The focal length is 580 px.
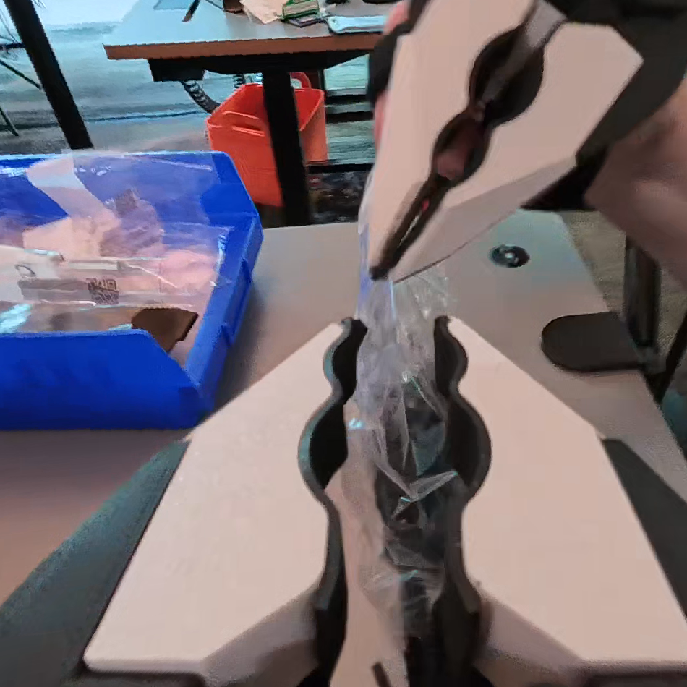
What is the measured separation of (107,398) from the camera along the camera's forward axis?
0.392 m

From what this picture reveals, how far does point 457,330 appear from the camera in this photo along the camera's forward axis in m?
0.125

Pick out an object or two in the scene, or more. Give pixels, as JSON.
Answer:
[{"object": "clear plastic bag", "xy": [399, 412]}]

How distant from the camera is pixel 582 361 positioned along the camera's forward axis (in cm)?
41.3

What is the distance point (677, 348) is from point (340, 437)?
48.87 inches

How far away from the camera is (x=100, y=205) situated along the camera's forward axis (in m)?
0.495

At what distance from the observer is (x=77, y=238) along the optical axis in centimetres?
48.7

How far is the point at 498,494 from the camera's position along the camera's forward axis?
3.17 inches

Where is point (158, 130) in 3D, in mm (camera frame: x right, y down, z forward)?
(-773, -898, 2712)

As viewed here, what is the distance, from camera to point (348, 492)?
361 mm

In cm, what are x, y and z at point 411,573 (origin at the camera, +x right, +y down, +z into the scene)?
(2.9, 9.4, 22.4)

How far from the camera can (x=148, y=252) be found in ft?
1.537
